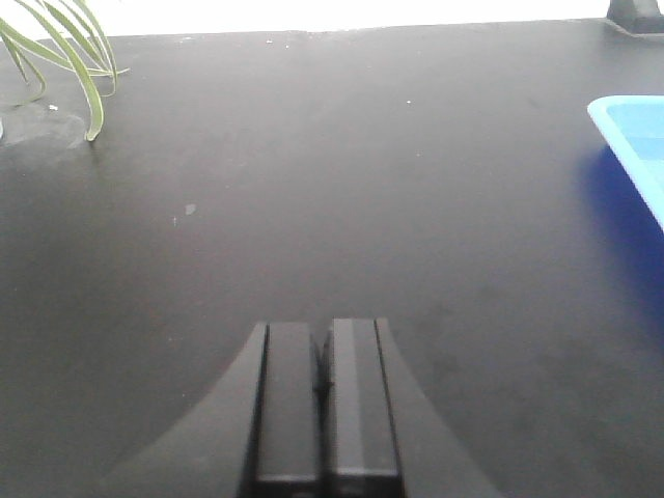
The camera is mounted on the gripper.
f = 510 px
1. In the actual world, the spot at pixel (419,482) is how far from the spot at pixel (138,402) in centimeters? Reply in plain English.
Somewhere around 23 cm.
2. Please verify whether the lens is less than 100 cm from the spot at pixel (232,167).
Yes.
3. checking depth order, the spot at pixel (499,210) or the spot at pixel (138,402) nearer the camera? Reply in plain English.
the spot at pixel (138,402)
